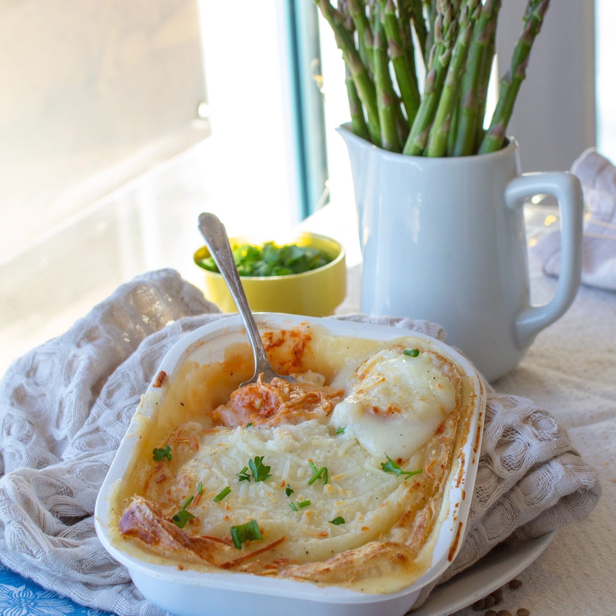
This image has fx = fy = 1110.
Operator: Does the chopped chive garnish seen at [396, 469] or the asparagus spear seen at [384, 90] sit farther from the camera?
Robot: the asparagus spear
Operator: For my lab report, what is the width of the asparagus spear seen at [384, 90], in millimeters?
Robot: ~11 mm
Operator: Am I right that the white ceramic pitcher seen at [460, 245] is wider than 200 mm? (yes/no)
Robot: no
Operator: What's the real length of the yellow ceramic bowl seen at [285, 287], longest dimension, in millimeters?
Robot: ~104 mm
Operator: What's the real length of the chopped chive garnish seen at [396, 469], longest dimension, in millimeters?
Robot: ~20 mm
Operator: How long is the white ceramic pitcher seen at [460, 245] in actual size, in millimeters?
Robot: ~194 mm
